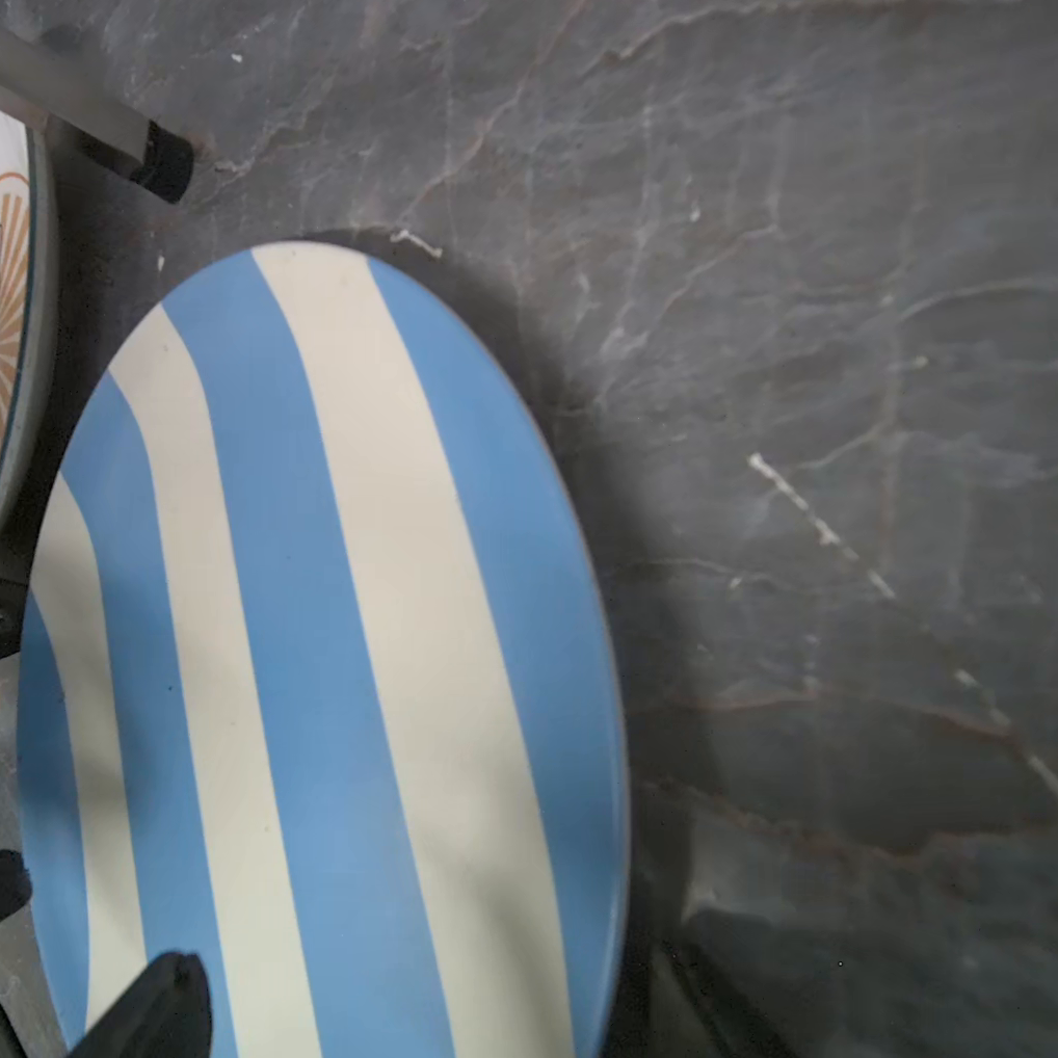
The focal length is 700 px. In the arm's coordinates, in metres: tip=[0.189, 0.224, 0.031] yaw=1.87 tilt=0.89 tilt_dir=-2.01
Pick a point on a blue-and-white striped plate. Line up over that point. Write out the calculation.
Blue-and-white striped plate: at (326, 763)
Spot straight below the gripper: (492, 942)
Offset right in the image ≈ -0.038 m
Offset up in the image ≈ 0.021 m
Image right, in the arm's axes = (cos(yaw), sin(yaw)) = (cos(1.87), sin(1.87)) = (-0.295, 0.956)
Image up, in the arm's axes = (-sin(yaw), cos(yaw)) = (-0.956, -0.295)
Move = offset right × image right + offset up × image up = -0.038 × (-0.295, 0.956) + 0.021 × (-0.956, -0.295) = (-0.009, -0.043) m
New position = tip + move = (0.189, 0.224) + (-0.009, -0.043) = (0.180, 0.181) m
Length of the move = √((-0.009)² + (-0.043)²) = 0.044 m
Lined up to begin with (within 0.02 m)? 0.044 ≥ 0.02, so no
